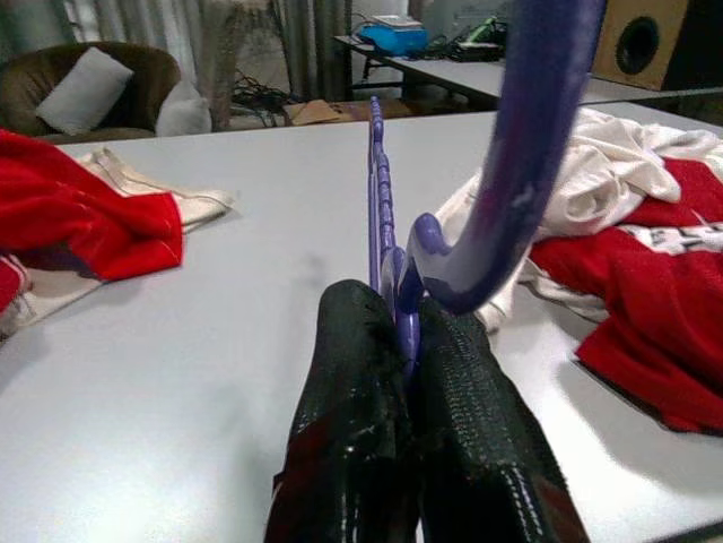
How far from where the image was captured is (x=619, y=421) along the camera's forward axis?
23.9 centimetres

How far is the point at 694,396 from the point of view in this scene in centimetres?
22.5

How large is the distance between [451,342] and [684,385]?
219 mm

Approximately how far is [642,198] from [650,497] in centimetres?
25.7

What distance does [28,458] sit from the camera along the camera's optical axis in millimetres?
222

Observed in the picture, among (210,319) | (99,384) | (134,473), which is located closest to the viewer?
(134,473)

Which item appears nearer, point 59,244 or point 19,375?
point 19,375

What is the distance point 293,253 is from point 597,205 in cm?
23.8

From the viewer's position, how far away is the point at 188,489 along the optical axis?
20.8 centimetres

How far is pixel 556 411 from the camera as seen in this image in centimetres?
24.5

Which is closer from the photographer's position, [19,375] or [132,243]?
[19,375]

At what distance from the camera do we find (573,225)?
325 mm

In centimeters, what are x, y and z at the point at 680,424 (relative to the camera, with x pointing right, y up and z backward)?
(15.9, -7.7, -23.0)

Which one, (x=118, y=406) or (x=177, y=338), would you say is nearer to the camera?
(x=118, y=406)

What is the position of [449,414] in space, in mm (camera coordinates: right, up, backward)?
(11, -19, -60)

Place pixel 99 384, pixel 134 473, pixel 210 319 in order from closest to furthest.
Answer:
1. pixel 134 473
2. pixel 99 384
3. pixel 210 319

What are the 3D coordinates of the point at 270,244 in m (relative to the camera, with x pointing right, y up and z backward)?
(-0.079, 0.022, -0.406)

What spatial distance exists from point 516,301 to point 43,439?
0.29 metres

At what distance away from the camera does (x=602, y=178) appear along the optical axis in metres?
0.32

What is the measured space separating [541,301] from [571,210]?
0.07 meters

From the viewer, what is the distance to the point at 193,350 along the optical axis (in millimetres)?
289

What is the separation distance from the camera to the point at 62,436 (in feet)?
0.77

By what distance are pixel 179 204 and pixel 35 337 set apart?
0.19 m
